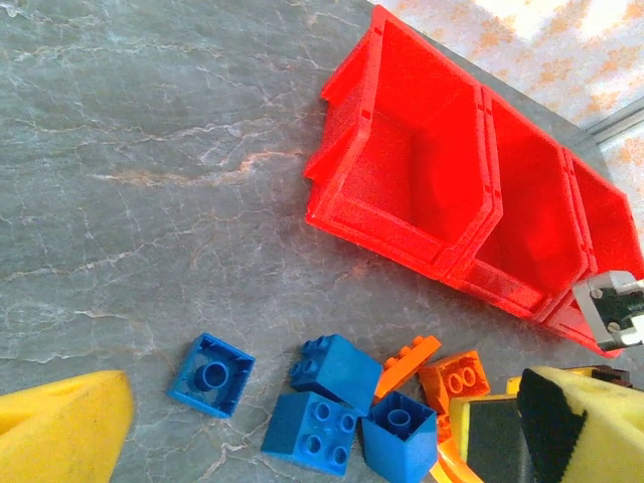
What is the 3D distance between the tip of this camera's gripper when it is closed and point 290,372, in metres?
0.156

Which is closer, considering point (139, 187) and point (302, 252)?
point (139, 187)

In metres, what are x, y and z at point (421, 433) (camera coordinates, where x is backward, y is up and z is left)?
(-0.221, -0.107, -0.058)

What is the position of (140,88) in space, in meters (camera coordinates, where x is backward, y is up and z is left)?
(-0.261, 0.102, 0.117)

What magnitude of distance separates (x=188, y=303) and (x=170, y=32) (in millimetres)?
204

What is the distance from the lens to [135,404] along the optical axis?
0.194 metres

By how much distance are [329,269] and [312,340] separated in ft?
0.191

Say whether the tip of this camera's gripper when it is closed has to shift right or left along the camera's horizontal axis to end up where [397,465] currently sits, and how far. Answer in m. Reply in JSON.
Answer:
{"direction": "right", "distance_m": 0.044}

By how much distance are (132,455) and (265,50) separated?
308 mm

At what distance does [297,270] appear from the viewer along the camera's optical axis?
27.3cm

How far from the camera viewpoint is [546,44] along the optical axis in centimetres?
57.0

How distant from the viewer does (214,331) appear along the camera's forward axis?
228 millimetres

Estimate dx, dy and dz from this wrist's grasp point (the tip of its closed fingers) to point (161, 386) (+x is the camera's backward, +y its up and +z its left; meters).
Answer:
(-0.109, -0.040, 0.081)

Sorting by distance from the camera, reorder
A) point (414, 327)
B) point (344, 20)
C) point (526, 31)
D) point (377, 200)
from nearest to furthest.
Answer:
point (414, 327) → point (377, 200) → point (344, 20) → point (526, 31)

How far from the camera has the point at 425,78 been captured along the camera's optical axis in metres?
0.345

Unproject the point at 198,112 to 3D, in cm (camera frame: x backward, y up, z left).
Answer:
(-27.8, 9.2, 8.3)

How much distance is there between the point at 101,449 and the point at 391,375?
0.616ft

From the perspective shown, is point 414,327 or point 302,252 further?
point 414,327

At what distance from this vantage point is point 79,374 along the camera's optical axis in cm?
18.7

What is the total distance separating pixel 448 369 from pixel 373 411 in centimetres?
7.9

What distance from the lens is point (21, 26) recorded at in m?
0.234

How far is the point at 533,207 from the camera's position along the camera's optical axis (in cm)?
39.0

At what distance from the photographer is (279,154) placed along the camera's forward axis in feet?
0.991

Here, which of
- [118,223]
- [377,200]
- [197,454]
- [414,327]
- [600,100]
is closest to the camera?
[197,454]

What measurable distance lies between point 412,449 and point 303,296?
0.365 feet

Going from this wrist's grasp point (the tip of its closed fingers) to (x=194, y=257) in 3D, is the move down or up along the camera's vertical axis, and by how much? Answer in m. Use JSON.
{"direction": "up", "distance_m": 0.026}
